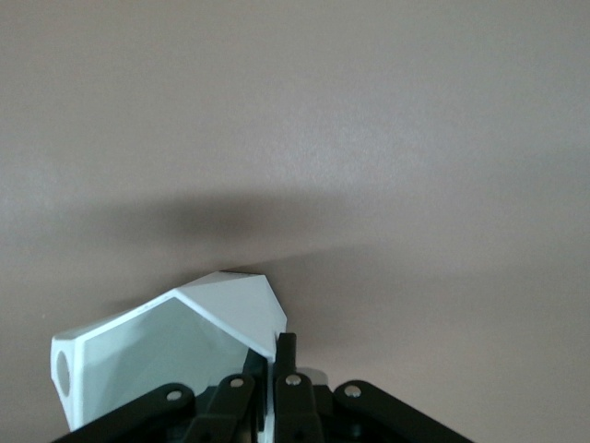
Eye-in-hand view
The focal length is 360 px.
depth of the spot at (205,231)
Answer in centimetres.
about 22.2 cm
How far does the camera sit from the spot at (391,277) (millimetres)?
about 226 mm
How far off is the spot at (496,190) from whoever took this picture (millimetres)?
about 220 mm
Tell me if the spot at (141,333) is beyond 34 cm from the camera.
no
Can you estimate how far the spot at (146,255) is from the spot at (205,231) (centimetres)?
about 4.1 cm
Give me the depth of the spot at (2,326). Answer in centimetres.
about 22.8 cm
